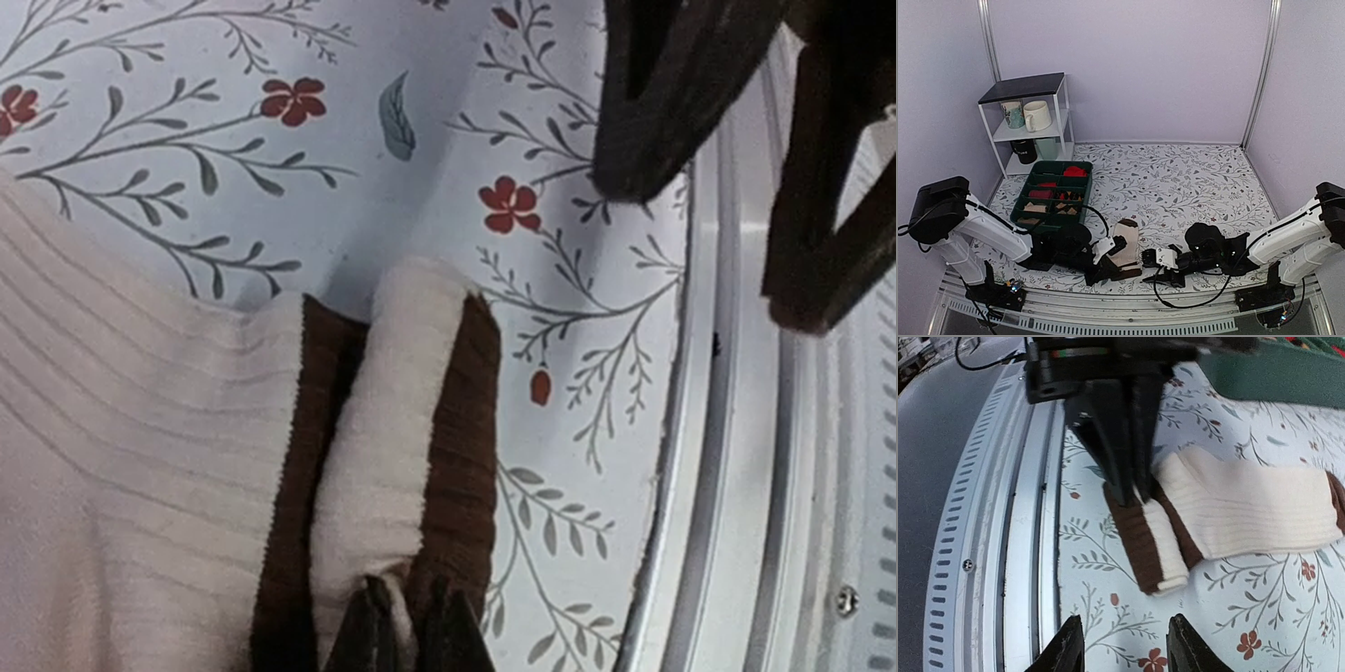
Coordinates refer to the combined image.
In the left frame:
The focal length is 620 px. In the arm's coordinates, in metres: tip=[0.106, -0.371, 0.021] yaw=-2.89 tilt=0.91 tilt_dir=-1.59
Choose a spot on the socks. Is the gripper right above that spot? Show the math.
Socks: pixel (55, 425)
Spot straight below the gripper: (380, 609)
Offset right in the picture ≈ -0.064 m
Offset up in the picture ≈ 0.030 m
Picture right, in the arm's axes = (cos(yaw), sin(yaw)) = (cos(-2.89), sin(-2.89)) = (-0.969, -0.249)
Picture up, in the arm's axes = (-sin(yaw), cos(yaw)) = (0.249, -0.969)
Move = offset right × picture right + offset up × picture up = -0.064 × (-0.969, -0.249) + 0.030 × (0.249, -0.969) = (0.069, -0.013) m
New position = tip + move = (0.106, -0.371) + (0.069, -0.013) = (0.175, -0.384) m
Length of the move = √(0.069² + (-0.013)²) = 0.070 m
Lined up (within 0.02 m)? 0.070 ≥ 0.02, so no
